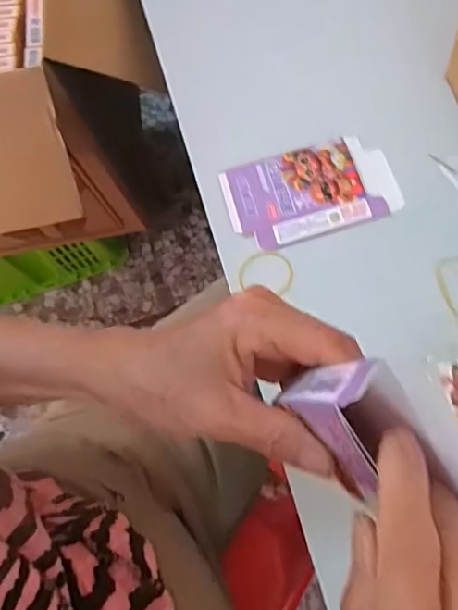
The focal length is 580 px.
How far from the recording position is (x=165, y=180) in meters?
1.377

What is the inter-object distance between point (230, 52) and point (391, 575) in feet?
2.416

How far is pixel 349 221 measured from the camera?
0.492m

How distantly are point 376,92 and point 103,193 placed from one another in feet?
1.547

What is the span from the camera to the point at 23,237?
1029 mm

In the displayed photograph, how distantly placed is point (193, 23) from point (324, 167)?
1.305 ft

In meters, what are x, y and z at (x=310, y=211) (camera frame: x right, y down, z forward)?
(0.071, -0.083, 0.496)

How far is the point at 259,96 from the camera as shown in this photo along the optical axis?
81.3 centimetres

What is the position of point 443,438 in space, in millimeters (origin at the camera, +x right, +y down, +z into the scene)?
(75, 44, 208)

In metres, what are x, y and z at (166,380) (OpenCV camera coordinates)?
(-0.027, 0.031, 0.279)

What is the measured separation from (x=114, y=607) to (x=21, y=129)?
464 mm

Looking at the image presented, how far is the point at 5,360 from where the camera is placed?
0.329 metres

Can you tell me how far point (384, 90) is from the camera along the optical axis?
0.754 meters

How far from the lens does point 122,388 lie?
29.0 cm

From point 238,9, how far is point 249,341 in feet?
2.046

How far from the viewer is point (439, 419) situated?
0.686 feet

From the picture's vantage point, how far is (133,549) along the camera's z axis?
0.402 metres
